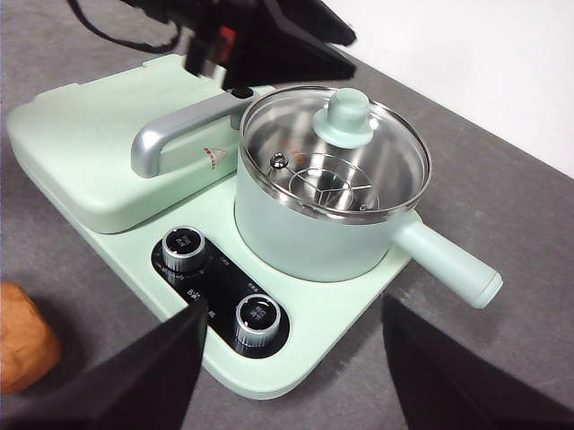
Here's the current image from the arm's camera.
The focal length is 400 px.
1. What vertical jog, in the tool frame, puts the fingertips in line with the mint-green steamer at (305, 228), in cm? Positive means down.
4.5
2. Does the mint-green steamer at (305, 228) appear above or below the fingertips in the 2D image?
above
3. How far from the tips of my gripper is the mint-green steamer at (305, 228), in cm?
17.3
